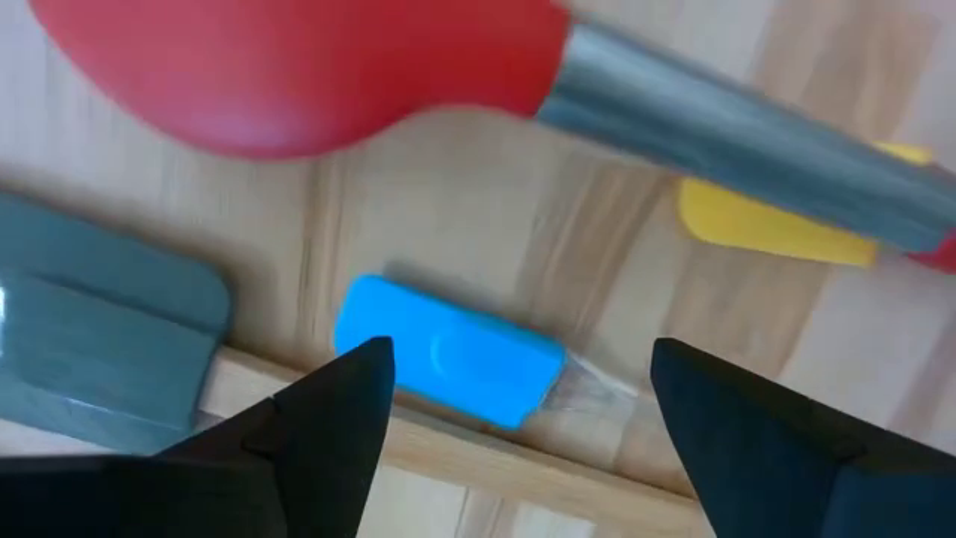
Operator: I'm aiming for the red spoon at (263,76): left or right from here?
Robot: Left.
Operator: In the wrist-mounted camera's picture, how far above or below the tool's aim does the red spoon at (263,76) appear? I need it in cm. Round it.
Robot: 6 cm up.
